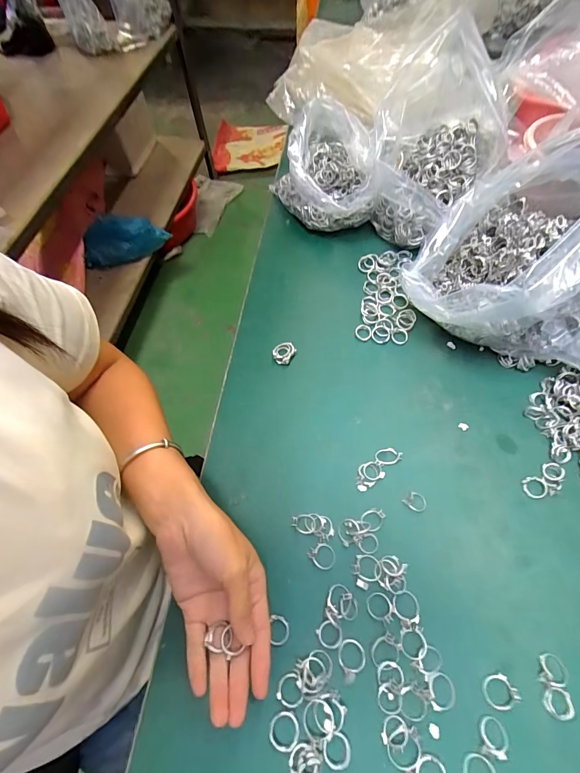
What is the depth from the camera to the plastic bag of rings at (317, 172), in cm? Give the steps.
Opposite edges: (322, 97), (322, 232)
Actual size across the view ≈ 18.8 cm
Apparent size = 232 - 97 = 135 px
Focal length ≈ 350 px
Distance from the camera = focal length * actual size / apparent size = 350 * 18.8 / 135 = 48.7 cm
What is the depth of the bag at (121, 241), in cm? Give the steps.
Opposite edges: (84, 243), (170, 235)
Actual size across the view ≈ 28.6 cm
Apparent size = sqrt((170 - 84)^2 + (243 - 235)^2) = 86 px
Distance from the camera = focal length * actual size / apparent size = 350 * 28.6 / 86 = 116.4 cm
